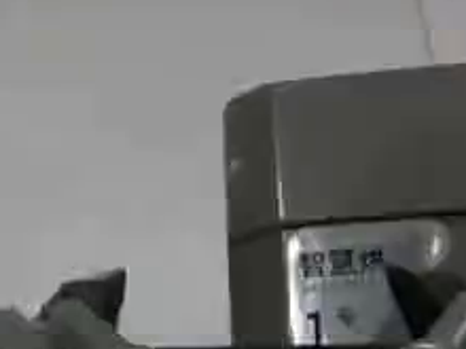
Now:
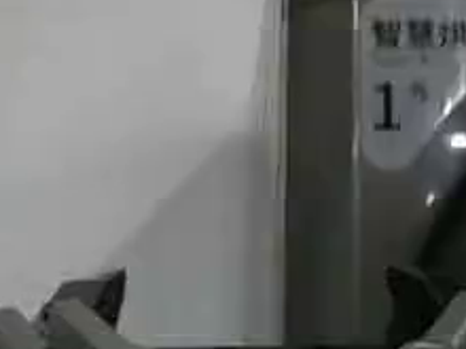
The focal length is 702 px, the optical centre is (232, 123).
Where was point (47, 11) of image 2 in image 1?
[54, 234]
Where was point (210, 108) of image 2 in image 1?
[214, 315]
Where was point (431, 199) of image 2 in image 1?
out of view
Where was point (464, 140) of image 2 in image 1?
out of view
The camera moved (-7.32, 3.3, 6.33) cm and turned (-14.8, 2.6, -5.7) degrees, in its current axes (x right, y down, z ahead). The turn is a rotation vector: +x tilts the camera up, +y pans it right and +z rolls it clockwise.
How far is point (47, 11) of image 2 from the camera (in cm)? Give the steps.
In image 1: (54, 234)
Lens distortion: small
With the camera's turn undone = (54, 234) rotated by (14.8, -2.6, 5.7) degrees = (19, 32)
Shift in x = 19 - 47 = -28 px
Pixels from centre = 19 - 232 = -213 px
Depth = (focal length * move right - pixels from centre * move ahead) / shift = (702 * (-7.32) - (-213) * 6.33) / (-28) = (-5138.64 - (-1348.29)) / (-28) = -3790.35 / (-28) = 135.4 cm
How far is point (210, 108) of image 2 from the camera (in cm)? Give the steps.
In image 1: (214, 315)
Lens distortion: small
With the camera's turn undone = (214, 315) rotated by (14.8, -2.6, 5.7) degrees = (174, 125)
Shift in x = 174 - 210 = -36 px
Pixels from centre = 174 - 232 = -58 px
Depth = (focal length * move right - pixels from centre * move ahead) / shift = (702 * (-7.32) - (-58) * 6.33) / (-36) = (-5138.64 - (-367.14)) / (-36) = -4771.5 / (-36) = 132.5 cm
